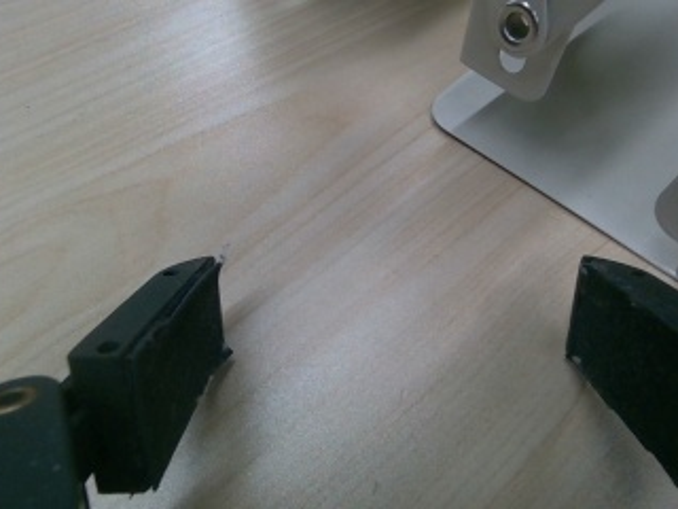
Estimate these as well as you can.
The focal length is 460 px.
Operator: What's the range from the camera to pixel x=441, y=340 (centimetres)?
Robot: Looks like 10.5 centimetres.
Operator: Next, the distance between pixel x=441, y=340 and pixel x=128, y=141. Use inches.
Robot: I get 4.1 inches.
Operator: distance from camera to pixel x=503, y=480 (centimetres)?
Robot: Roughly 9.1 centimetres.
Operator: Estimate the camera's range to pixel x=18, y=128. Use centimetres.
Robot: It's about 13.8 centimetres away.
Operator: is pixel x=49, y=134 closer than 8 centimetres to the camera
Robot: No
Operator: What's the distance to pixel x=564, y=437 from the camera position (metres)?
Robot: The camera is 0.094 metres from pixel x=564, y=437.
